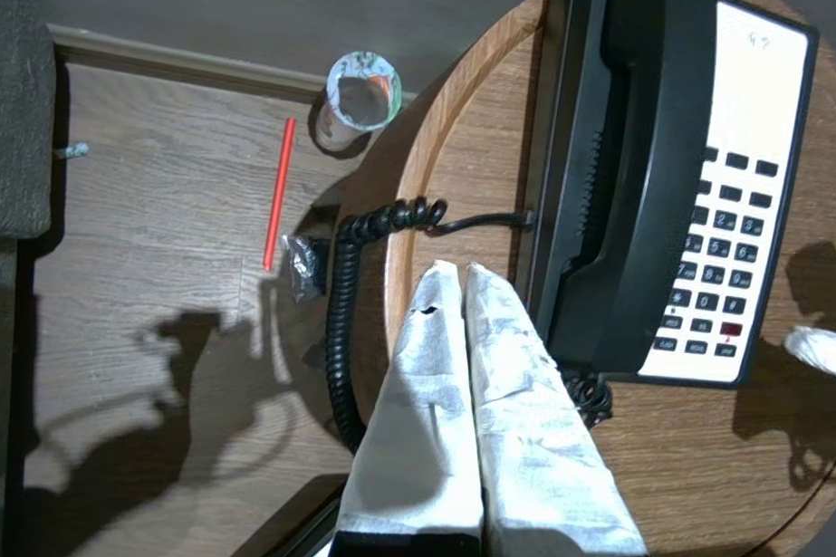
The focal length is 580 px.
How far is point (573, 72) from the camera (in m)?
0.282
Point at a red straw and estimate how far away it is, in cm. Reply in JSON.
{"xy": [289, 126], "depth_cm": 89.9}
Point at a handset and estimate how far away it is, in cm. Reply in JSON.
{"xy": [659, 11], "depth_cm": 25.8}
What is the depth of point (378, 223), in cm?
29.0
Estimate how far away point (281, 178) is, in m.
0.898
